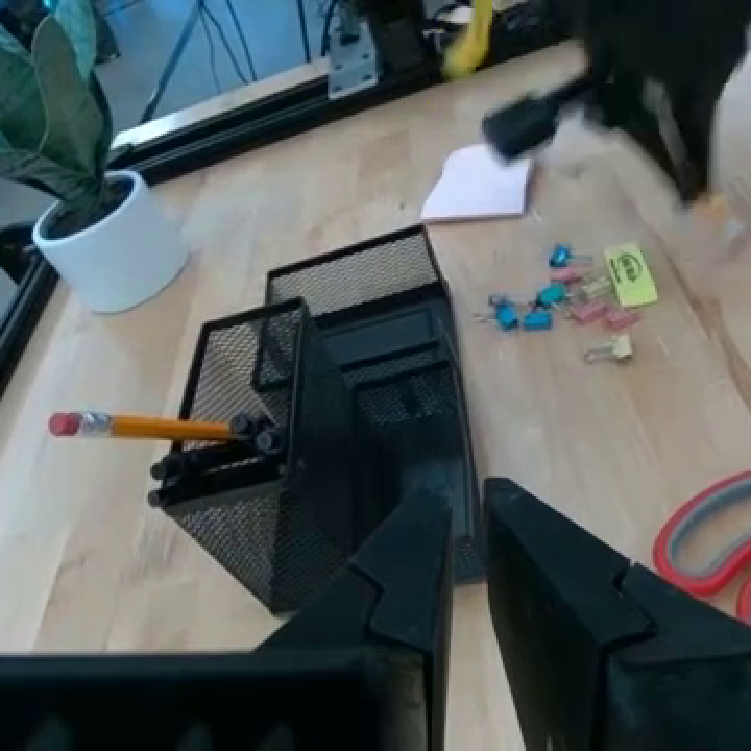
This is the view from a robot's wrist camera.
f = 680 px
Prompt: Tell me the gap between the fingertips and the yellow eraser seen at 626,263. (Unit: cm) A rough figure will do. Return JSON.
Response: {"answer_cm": 32}

